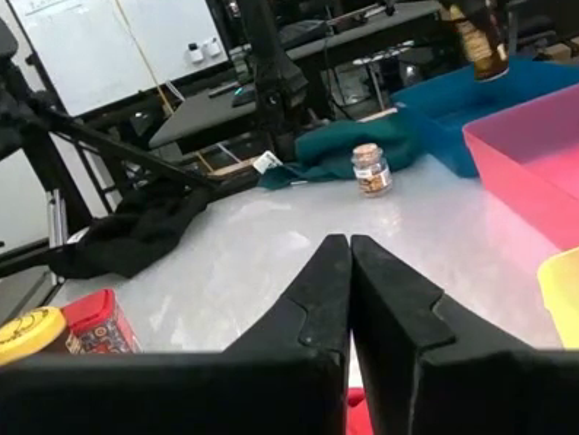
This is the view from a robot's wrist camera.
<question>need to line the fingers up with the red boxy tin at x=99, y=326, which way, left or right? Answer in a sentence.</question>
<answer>The red boxy tin at x=99, y=326 lies to the gripper's left.</answer>
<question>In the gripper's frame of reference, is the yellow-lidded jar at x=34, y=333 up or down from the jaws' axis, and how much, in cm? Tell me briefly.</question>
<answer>It's 14.6 cm down in the gripper's frame.</answer>
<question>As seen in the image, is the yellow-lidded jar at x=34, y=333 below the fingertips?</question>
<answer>Yes.</answer>
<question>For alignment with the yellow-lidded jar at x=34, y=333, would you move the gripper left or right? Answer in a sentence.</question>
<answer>Horizontally, the yellow-lidded jar at x=34, y=333 is offset from the gripper to the left.</answer>
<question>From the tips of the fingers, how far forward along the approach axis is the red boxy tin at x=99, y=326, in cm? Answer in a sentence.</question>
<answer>Along the gripper's pointing direction, the red boxy tin at x=99, y=326 lies ahead of the fingertips by 19.7 cm.</answer>
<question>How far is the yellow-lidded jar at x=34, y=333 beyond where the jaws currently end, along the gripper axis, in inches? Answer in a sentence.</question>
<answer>Depth-wise, along the approach, the yellow-lidded jar at x=34, y=333 lies in front of the fingers by 5.9 in.</answer>
